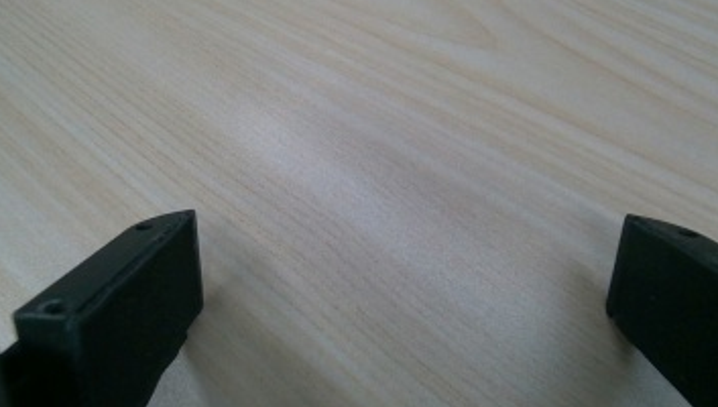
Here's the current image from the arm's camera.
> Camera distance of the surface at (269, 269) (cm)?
10.4 centimetres
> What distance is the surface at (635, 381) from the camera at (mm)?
94 millimetres
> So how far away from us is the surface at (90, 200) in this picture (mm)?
111 millimetres
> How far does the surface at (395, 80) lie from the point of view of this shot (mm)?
129 millimetres
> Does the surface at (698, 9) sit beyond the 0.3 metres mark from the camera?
nope
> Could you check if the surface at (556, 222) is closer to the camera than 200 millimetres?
yep
